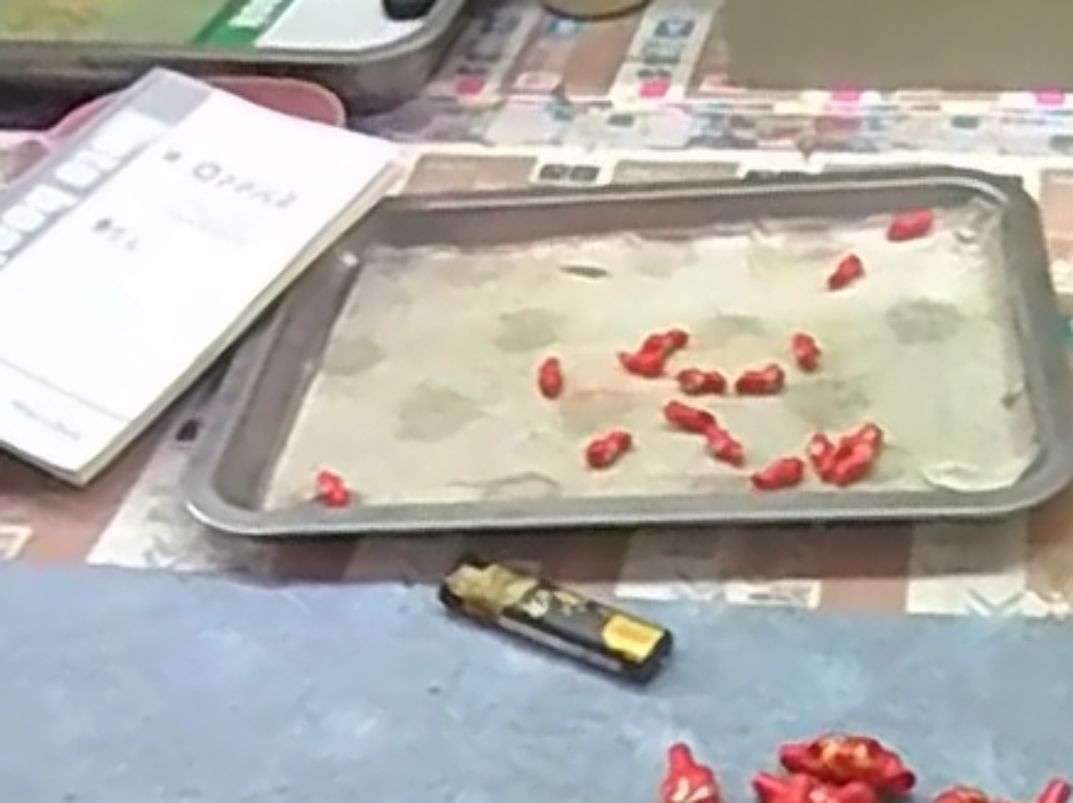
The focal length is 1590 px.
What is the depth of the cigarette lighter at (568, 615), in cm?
51.6
